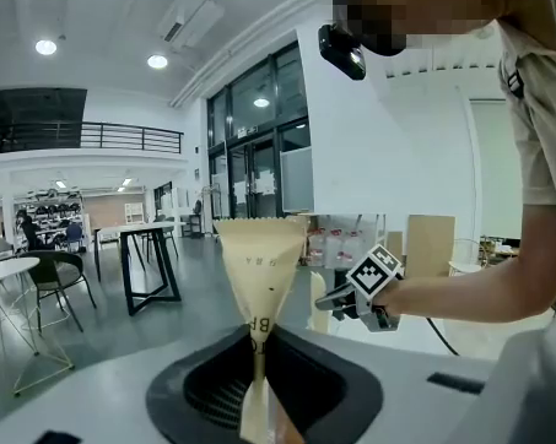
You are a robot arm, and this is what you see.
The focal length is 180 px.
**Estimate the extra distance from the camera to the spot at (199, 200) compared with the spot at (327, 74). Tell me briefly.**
Around 2.70 m, I think.

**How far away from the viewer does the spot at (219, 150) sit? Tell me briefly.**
It's about 5.06 m away.

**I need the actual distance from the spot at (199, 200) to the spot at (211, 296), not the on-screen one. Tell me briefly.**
Best guess: 4.34 m.

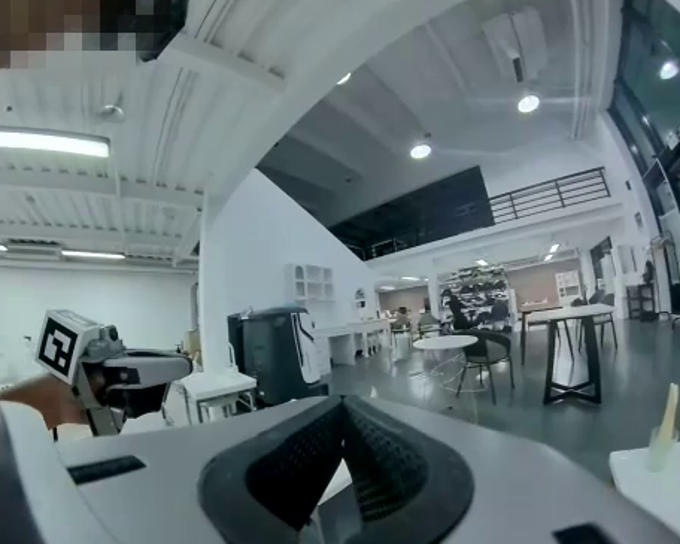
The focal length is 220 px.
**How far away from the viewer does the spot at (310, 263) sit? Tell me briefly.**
It's about 4.33 m away.

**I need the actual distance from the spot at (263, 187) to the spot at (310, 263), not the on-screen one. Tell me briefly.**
Best guess: 1.68 m.

